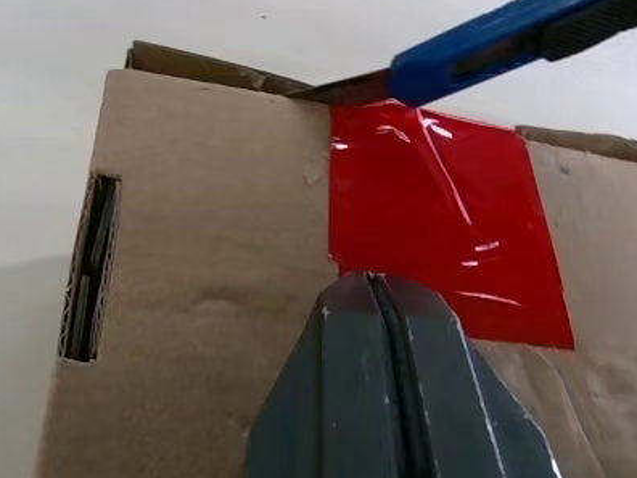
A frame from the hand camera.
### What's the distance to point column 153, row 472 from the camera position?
Roughly 8.1 centimetres.

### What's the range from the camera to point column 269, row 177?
Roughly 11.8 centimetres.

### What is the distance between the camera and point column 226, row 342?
Roughly 9.6 centimetres.

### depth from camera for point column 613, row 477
Roughly 9.8 centimetres.

